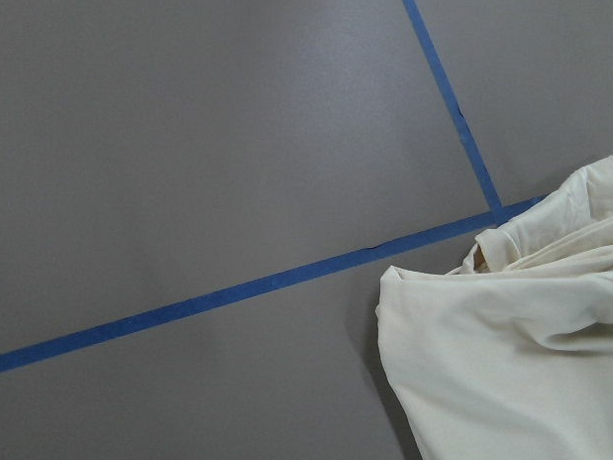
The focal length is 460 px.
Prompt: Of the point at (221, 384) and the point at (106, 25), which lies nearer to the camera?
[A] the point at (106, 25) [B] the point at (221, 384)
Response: B

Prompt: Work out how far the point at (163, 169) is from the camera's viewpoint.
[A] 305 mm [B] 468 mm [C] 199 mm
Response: A

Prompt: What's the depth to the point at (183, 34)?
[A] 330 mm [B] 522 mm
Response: A

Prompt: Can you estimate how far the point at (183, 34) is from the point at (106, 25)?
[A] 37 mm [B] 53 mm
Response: B

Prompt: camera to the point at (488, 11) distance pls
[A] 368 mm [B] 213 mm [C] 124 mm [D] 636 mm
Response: A

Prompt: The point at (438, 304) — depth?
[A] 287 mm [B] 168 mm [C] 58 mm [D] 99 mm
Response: A

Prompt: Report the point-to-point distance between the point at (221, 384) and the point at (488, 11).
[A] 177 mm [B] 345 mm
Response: B

